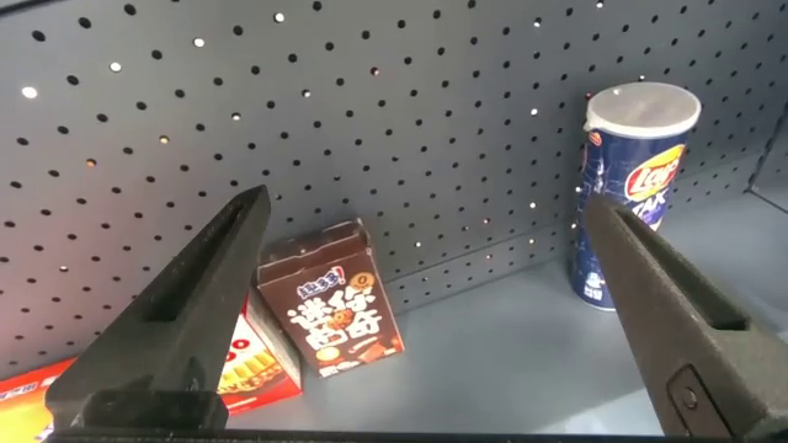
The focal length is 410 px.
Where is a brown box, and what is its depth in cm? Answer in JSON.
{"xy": [329, 311], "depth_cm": 34.8}
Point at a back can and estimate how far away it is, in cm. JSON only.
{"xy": [631, 185], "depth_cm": 29.9}
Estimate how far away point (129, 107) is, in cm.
25.4
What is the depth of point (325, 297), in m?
0.336
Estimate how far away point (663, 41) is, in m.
0.335
